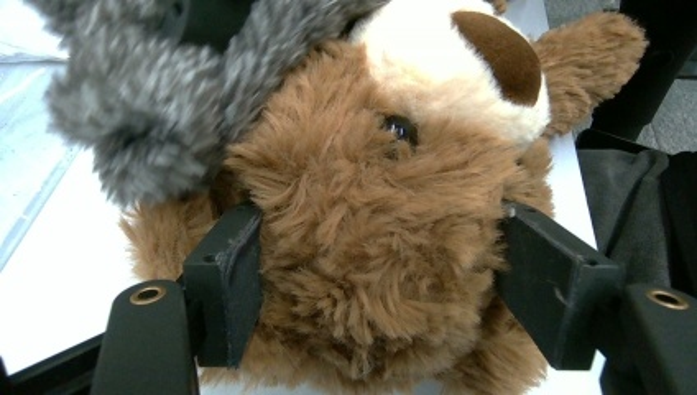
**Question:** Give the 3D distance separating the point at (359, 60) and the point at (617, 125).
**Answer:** 464 mm

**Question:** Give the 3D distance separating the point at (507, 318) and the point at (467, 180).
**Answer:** 38 mm

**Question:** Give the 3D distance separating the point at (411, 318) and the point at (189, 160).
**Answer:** 63 mm

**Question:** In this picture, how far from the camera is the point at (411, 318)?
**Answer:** 79 mm

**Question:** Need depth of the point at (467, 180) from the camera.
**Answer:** 78 mm

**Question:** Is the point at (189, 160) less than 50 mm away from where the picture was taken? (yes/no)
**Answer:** no

